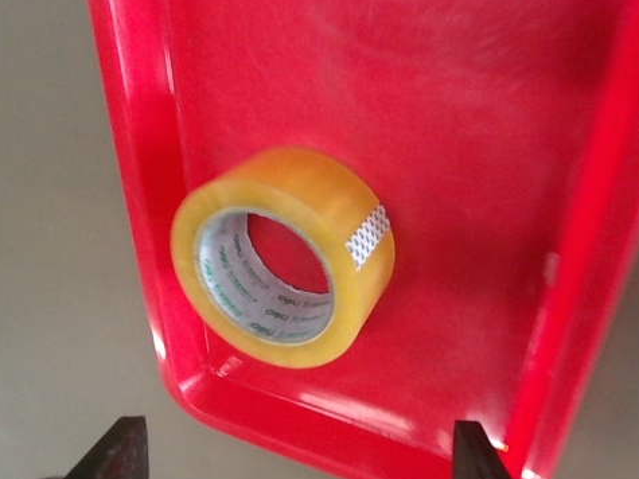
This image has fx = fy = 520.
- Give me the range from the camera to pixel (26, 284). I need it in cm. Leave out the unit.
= 46
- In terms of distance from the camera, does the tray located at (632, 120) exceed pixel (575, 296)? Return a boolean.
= false
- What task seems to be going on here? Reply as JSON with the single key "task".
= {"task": "possibly picking up a roll of tape from a red tray or placing it there"}
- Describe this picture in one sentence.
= A roll of yellowish packing tape sits in a shiny red tray on a grey surface, with the dark tips of a gripper showing at the bottom edge.
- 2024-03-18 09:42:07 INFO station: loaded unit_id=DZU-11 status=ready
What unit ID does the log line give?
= The log line gives the unit ID as DZU-11.
